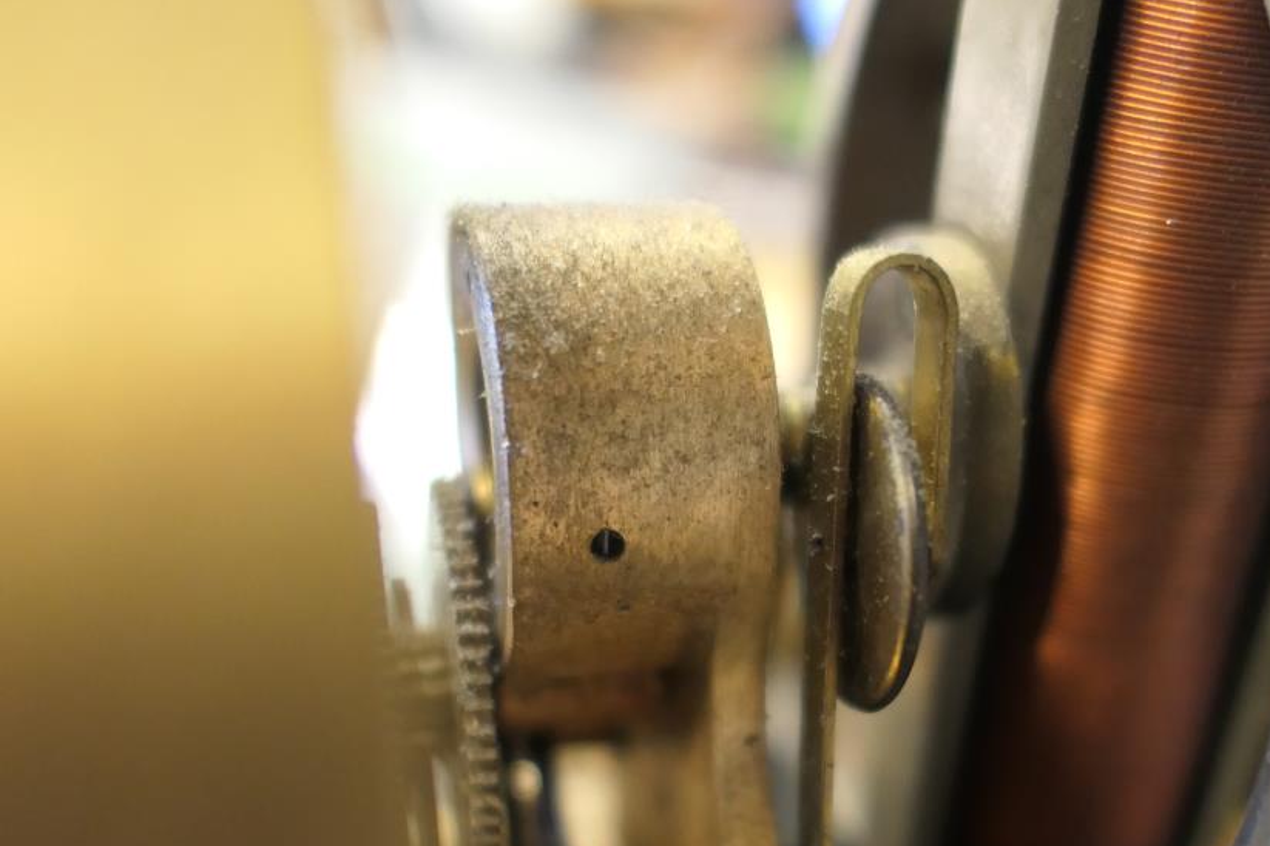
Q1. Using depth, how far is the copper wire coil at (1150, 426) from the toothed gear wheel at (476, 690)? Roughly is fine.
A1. 4 cm

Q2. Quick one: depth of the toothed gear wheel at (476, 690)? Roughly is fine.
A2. 12 cm

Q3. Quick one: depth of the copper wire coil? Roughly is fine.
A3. 12 cm

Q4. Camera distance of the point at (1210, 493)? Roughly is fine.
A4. 13 cm

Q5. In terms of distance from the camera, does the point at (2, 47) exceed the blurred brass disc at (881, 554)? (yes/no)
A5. no

